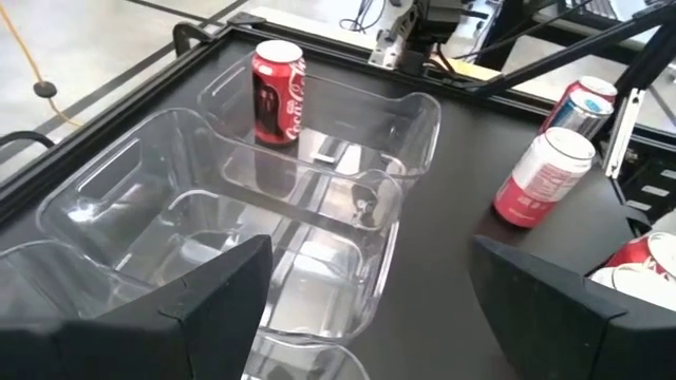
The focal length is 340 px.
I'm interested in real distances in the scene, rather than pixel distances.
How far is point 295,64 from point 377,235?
22.7 cm

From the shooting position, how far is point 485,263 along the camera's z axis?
9.6 cm

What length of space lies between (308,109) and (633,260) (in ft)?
1.345

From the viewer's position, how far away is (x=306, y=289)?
0.343m

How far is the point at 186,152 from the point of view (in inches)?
14.55

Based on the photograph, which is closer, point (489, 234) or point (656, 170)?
point (489, 234)

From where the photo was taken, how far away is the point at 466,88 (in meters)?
0.649

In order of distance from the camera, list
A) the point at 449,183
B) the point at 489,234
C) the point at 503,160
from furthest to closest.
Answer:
the point at 503,160, the point at 449,183, the point at 489,234

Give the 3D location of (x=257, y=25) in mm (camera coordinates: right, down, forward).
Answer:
(-182, -367, 741)

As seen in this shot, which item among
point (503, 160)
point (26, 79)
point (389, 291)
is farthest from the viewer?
point (26, 79)

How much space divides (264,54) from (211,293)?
0.388 meters

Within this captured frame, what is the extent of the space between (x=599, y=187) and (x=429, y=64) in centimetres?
36.2

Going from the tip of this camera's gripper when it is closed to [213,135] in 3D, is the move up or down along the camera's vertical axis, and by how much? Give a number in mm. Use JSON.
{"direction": "up", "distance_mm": 81}

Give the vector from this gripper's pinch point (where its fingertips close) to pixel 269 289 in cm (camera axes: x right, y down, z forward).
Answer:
(-8.0, 7.5, 22.7)

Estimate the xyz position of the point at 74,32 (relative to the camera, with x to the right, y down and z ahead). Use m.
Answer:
(-1.745, -1.063, 2.218)

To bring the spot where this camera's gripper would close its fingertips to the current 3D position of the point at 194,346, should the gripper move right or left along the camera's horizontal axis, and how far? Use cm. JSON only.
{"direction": "left", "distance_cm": 3.7}

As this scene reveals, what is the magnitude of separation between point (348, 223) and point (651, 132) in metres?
0.657

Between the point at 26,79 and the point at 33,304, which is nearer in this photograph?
the point at 33,304

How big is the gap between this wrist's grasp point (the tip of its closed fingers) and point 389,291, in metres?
0.262

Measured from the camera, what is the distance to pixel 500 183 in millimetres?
499

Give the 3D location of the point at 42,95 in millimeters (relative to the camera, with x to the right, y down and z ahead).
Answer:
(-1190, -394, 1352)

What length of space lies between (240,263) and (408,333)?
286mm

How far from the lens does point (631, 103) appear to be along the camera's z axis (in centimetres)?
57.1

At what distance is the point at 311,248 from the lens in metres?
0.375

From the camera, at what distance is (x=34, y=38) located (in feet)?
6.900

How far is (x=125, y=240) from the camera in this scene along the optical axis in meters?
0.338

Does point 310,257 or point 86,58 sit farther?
point 86,58
